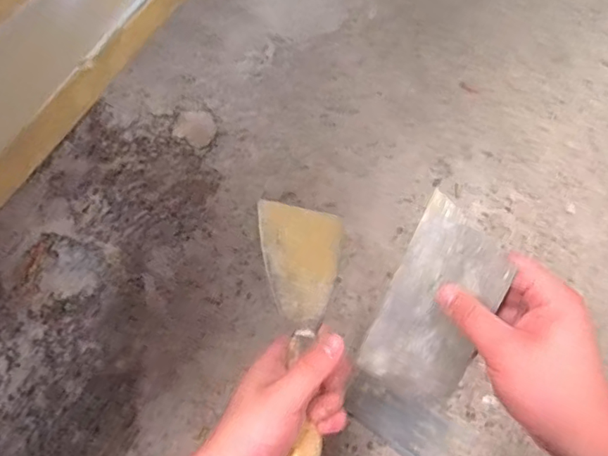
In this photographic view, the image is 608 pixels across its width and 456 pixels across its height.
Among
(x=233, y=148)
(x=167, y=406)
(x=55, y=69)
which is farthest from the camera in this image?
(x=233, y=148)

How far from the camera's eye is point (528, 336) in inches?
12.35

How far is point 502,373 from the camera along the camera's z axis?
0.315 metres

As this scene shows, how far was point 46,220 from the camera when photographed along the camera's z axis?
2.287 feet

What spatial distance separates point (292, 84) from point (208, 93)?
115 mm

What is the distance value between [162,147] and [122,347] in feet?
0.855

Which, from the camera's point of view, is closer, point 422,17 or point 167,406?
point 167,406

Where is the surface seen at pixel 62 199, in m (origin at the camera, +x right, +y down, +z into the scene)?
(-0.317, -0.038, 0.702)

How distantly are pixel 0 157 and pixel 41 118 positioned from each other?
0.042 m

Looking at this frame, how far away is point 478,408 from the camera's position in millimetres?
590

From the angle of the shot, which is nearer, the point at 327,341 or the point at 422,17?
the point at 327,341

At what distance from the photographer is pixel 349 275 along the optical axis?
0.639 metres

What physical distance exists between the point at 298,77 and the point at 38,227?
396 mm

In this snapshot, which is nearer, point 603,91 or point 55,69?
point 55,69

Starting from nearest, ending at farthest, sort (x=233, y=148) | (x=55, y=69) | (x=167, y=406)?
(x=55, y=69) < (x=167, y=406) < (x=233, y=148)

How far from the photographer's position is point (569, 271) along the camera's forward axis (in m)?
0.605

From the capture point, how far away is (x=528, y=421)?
30.9 cm

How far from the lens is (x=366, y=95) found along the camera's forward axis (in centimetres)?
68.7

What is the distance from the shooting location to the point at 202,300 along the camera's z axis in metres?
0.646

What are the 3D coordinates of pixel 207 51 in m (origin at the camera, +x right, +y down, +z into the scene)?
(-0.132, -0.246, 0.718)

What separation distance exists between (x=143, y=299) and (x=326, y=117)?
33.2 cm

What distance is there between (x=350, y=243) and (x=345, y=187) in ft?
0.244

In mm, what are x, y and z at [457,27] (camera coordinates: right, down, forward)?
(214, -279, 694)
